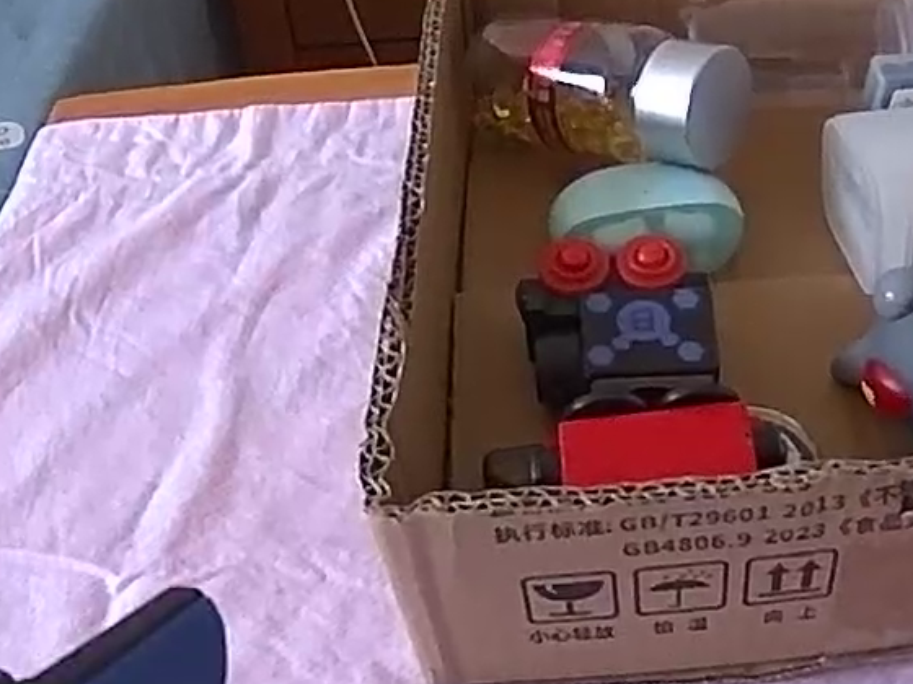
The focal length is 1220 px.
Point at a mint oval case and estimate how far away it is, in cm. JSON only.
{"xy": [646, 215], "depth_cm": 36.7}
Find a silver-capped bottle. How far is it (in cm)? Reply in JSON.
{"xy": [626, 93], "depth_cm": 37.2}
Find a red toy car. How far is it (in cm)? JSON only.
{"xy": [651, 443], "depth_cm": 26.0}
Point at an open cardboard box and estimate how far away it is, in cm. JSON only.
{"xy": [887, 574], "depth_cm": 26.3}
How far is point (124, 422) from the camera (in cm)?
35.8
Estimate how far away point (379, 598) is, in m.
0.312
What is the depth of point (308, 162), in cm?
44.8
